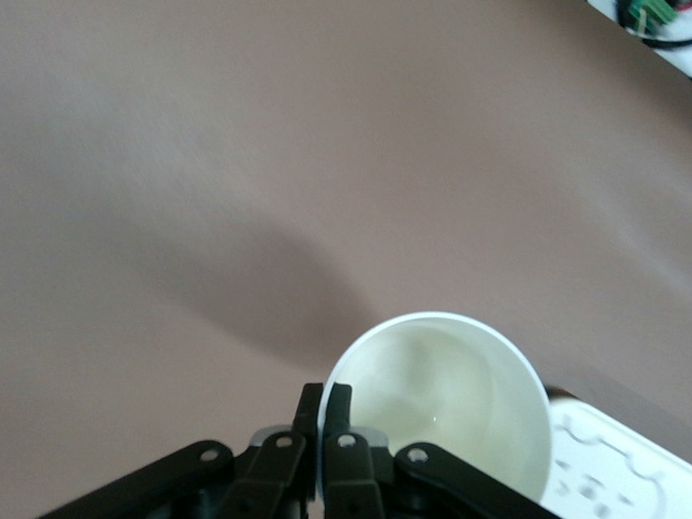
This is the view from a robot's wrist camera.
[request] How far off is the surface at (376, 499) from whoever took this picture?
a: 17.9 centimeters
b: 9.0 centimeters
[reply] b
[request] In this photo, does the surface at (479, 105) lie less than 16 centimeters from the point the shot was taken from?
a: No
b: Yes
[reply] a
[request] Along the optical axis, what's the offset from the surface at (385, 504) to the surface at (103, 456)?
a: 16.5 centimeters
b: 9.8 centimeters
c: 5.8 centimeters
[reply] a
[request] How far away does the surface at (315, 189) sit from the point where this was shot?
a: 17.9 centimeters
b: 42.9 centimeters
c: 66.4 centimeters
d: 27.7 centimeters
[reply] d
[request] How far do you reckon the surface at (479, 105) is from the surface at (385, 504)?
a: 11.4 centimeters
b: 55.0 centimeters
c: 25.0 centimeters
[reply] c
[request] Taking depth into account, what's the distance between the surface at (103, 456) and the surface at (315, 189)?
a: 13.3 centimeters
b: 35.5 centimeters
c: 57.9 centimeters
d: 21.8 centimeters
[reply] d
